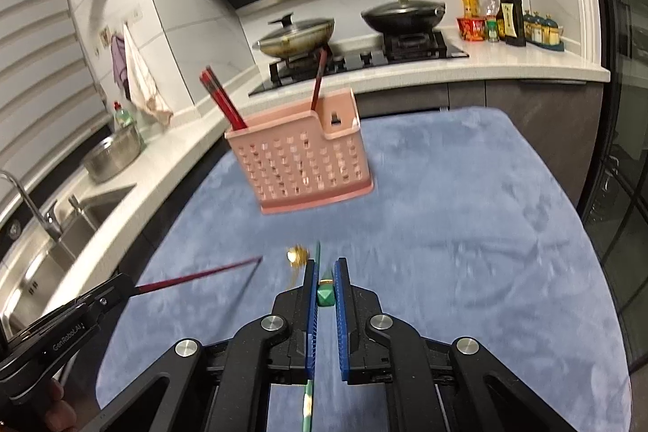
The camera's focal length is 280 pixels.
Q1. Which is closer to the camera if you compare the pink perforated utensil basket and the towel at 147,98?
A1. The pink perforated utensil basket.

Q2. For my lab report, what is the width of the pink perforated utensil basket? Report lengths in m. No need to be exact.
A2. 0.18 metres.

